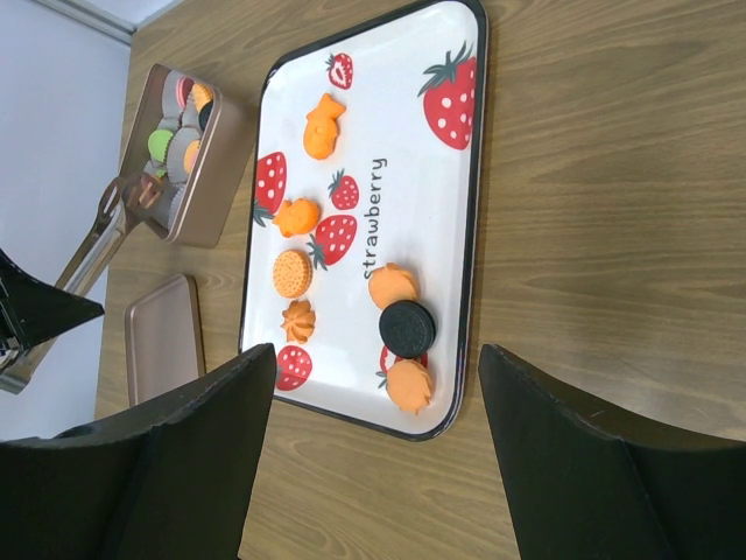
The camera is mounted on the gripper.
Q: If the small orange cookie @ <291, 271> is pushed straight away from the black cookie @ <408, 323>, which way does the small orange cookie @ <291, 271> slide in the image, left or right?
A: left
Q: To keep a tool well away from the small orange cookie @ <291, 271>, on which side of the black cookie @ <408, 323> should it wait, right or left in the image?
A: right
